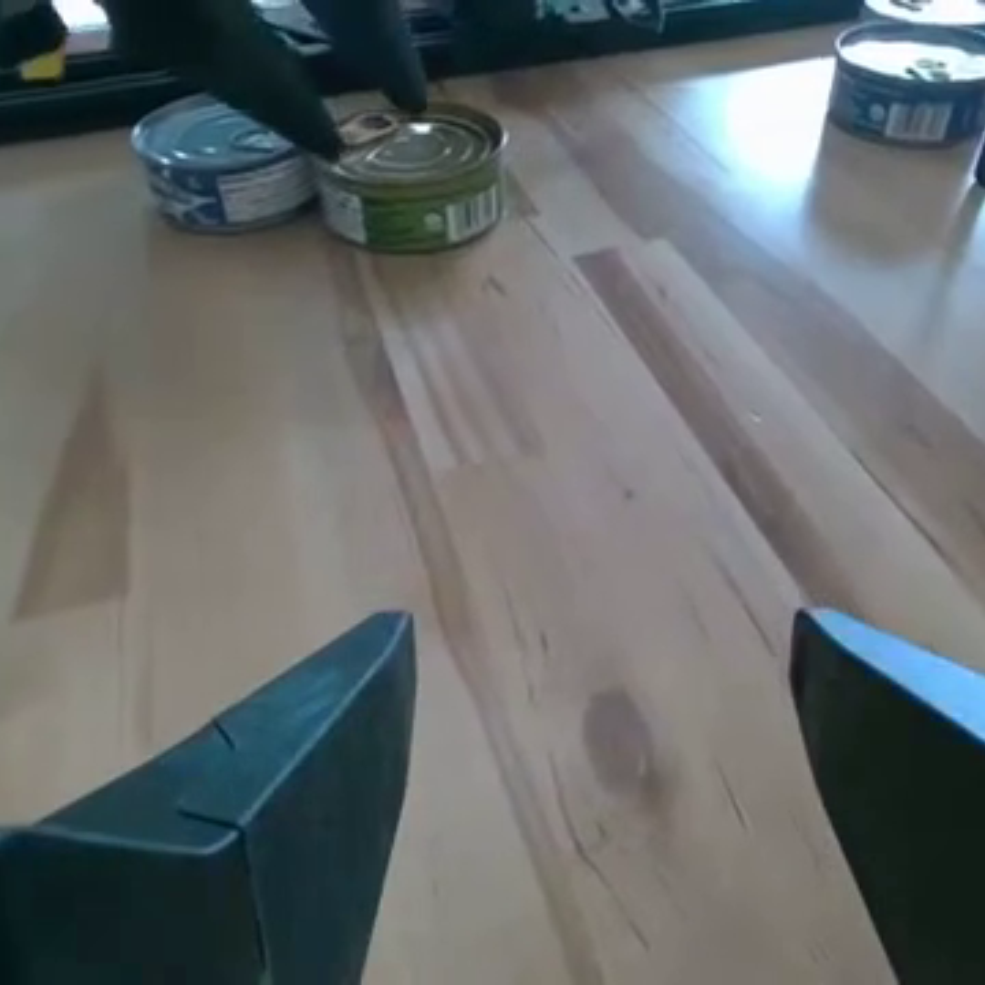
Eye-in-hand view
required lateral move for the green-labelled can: left
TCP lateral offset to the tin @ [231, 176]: 14 centimetres left
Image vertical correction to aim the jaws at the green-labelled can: up
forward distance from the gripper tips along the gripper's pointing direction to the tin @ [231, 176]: 31 centimetres
